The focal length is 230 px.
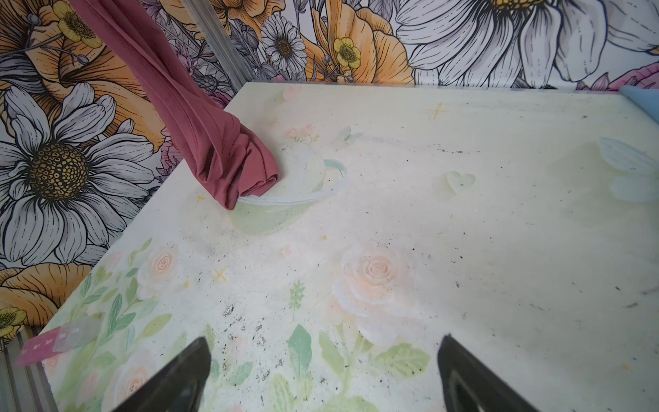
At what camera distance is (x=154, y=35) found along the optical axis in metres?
0.289

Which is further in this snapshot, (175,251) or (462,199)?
(175,251)

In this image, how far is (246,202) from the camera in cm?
42.2

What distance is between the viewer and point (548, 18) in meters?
0.294

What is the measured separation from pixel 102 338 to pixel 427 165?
22.96 inches

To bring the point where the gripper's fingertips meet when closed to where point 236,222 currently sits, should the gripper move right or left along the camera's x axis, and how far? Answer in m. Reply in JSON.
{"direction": "left", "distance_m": 0.152}

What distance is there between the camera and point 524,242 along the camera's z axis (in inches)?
9.91

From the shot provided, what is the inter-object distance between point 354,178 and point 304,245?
5.00 inches

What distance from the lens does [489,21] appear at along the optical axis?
32.5 cm

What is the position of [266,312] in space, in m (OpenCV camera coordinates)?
(-0.077, 0.120, 0.311)

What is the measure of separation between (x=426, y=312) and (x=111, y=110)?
675mm

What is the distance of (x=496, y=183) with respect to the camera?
0.956 ft

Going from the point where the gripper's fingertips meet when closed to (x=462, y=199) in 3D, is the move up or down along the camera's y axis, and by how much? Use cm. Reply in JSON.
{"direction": "up", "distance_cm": 7.0}

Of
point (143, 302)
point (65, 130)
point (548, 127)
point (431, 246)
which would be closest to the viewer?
point (431, 246)

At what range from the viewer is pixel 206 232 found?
0.419m

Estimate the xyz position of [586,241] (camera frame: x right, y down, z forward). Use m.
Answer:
(0.268, 0.023, 0.235)

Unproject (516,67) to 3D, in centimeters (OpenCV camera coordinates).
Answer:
(29.3, -21.2, 35.0)

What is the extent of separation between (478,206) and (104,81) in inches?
27.53

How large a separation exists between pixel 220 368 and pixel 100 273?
367 millimetres

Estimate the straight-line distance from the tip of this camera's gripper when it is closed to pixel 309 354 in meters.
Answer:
0.202

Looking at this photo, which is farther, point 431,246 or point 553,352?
point 431,246

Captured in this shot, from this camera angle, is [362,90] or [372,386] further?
[362,90]

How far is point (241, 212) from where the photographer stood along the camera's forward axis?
1.357ft

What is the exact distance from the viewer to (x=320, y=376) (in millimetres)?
255

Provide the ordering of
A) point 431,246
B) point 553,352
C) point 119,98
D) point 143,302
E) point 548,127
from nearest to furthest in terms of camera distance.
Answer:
point 553,352, point 431,246, point 548,127, point 143,302, point 119,98

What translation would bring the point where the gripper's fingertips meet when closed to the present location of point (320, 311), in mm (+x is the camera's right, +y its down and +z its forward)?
(-3, 60, 194)
